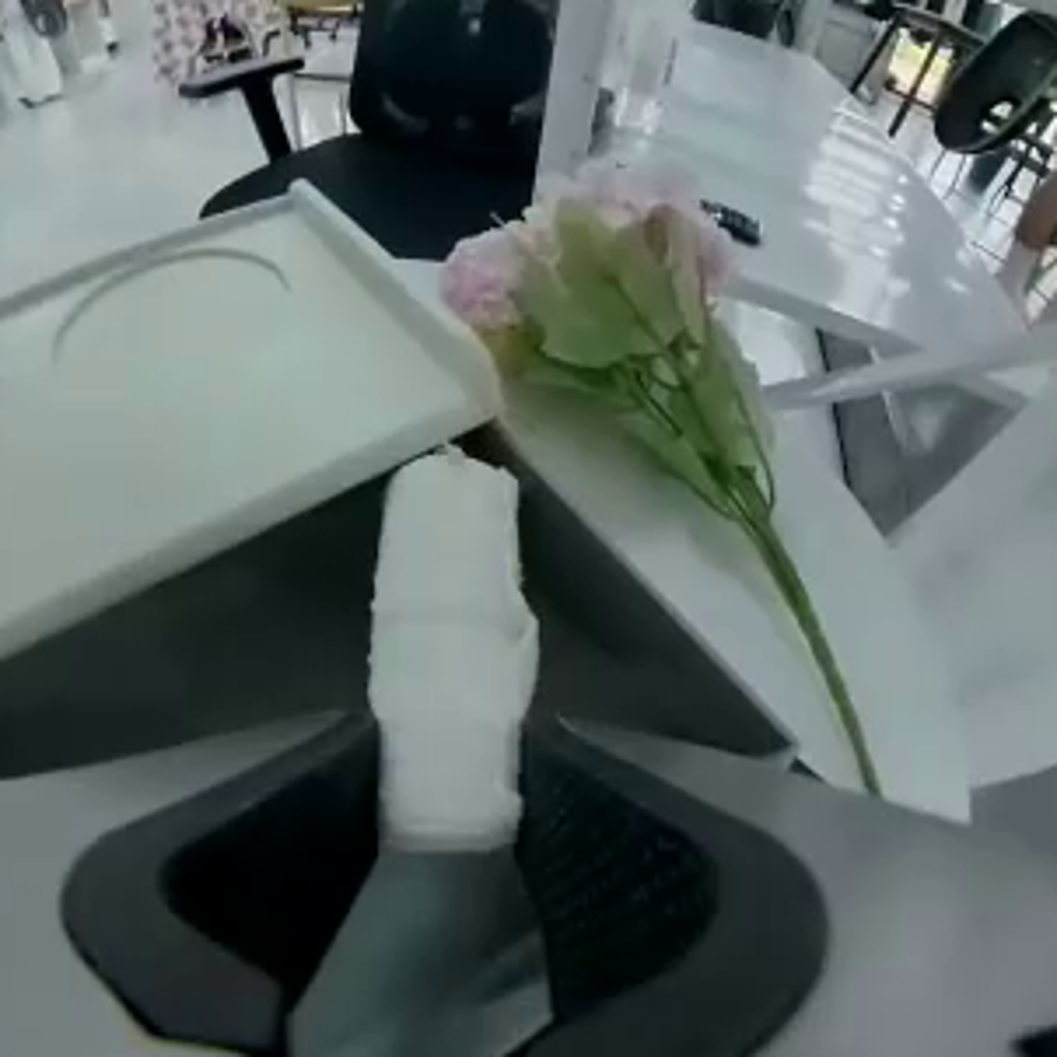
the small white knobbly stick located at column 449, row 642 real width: 35 mm.
